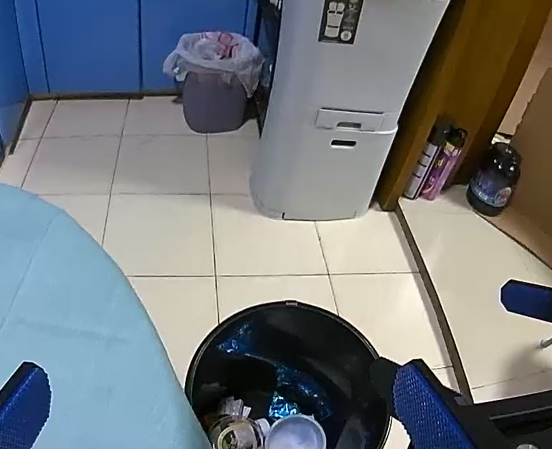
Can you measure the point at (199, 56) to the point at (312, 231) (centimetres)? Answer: About 65 centimeters, straight-line.
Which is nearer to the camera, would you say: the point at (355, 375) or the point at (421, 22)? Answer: Pretty sure it's the point at (355, 375).
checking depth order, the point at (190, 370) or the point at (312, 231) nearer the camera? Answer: Going with the point at (190, 370).
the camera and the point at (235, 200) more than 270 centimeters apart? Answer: nope
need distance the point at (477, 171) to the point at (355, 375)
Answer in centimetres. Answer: The distance is about 111 centimeters.
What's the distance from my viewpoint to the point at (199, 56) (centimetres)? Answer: Depth: 125 centimeters.
